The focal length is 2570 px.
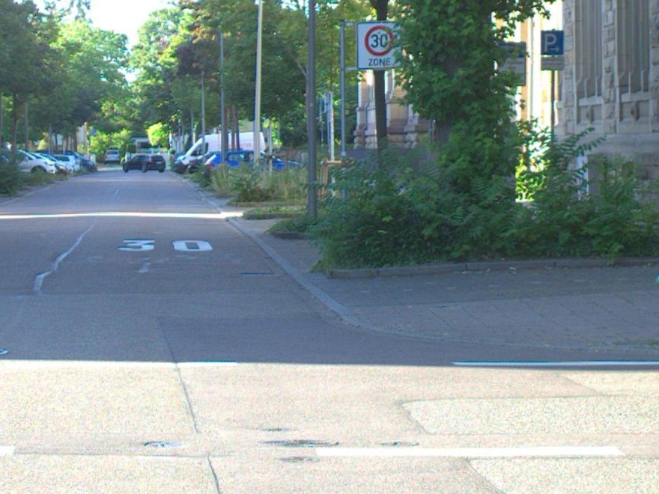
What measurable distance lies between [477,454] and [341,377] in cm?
416

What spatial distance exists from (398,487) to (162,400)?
3.87 m

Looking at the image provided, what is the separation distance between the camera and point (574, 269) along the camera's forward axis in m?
29.5

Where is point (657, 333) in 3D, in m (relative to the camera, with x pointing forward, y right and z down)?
(20.87, 2.65, 0.70)

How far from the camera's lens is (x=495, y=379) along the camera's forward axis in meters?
16.8

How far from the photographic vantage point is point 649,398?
15359 mm

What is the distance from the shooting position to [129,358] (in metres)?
18.3

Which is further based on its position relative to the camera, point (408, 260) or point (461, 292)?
point (408, 260)

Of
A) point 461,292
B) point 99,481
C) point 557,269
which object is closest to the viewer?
point 99,481

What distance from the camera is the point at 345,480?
1178 cm

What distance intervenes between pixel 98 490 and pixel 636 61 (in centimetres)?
3951

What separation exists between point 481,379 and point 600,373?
1.16 m

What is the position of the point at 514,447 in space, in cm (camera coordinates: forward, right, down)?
(1303, 94, 101)

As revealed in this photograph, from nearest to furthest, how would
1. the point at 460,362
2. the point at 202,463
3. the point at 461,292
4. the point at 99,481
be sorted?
the point at 99,481 < the point at 202,463 < the point at 460,362 < the point at 461,292

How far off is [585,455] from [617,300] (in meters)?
11.3

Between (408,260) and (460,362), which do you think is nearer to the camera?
(460,362)

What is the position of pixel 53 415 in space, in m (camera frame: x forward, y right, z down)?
(14.20, -1.53, 0.93)

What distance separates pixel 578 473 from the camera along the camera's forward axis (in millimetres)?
12157

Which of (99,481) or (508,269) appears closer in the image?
(99,481)

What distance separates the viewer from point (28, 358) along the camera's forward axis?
59.9 ft

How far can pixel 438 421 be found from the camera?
1416 centimetres

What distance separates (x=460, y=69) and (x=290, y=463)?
61.3 feet

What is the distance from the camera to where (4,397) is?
49.9 ft
